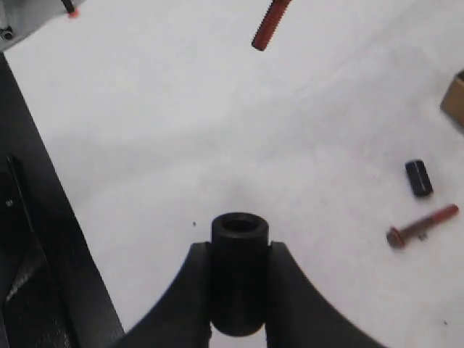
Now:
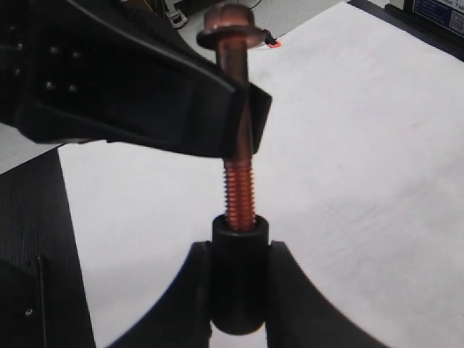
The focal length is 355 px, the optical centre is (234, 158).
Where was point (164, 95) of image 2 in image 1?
moved
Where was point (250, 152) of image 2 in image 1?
moved
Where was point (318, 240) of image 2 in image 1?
[267, 108]
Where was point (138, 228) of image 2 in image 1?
[101, 118]
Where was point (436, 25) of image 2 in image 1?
out of view
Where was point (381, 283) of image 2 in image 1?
[320, 135]
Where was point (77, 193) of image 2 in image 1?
[33, 94]
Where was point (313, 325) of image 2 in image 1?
on the gripper
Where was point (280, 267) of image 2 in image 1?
on the gripper
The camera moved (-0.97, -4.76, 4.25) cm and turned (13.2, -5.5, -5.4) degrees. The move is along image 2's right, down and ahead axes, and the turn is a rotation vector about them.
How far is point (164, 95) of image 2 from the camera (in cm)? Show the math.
Same point in image 1: it moved, so can't triangulate
Estimated depth ≈ 9.8 cm
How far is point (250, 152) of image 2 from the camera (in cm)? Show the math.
Same point in image 1: it moved, so can't triangulate
Estimated depth ≈ 11.0 cm
